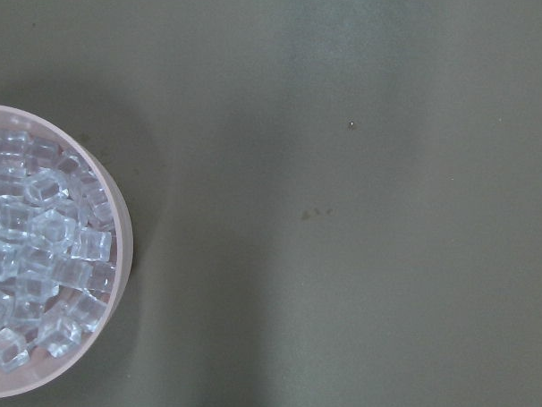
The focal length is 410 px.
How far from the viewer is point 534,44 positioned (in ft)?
1.162

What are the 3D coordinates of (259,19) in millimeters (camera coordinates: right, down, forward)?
(-10, -163, 366)

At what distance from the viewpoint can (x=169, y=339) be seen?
36.7cm

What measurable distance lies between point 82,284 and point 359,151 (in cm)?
24.7

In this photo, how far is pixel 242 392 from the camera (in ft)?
1.192

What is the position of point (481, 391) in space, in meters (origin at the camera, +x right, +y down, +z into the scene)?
(0.180, 0.161, 0.355)

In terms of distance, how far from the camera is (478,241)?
0.355m

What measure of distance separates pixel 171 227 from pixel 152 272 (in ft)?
0.142

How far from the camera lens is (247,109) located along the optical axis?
0.365 meters

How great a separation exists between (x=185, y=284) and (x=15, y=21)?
0.944ft

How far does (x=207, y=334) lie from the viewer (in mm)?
365

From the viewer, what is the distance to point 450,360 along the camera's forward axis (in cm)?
35.6

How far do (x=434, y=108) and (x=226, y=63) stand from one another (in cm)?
18.5

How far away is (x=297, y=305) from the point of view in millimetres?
362

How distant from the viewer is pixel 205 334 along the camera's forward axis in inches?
14.38

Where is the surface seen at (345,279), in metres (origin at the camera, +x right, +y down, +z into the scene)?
(0.065, 0.066, 0.360)

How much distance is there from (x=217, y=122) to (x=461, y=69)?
0.217 meters
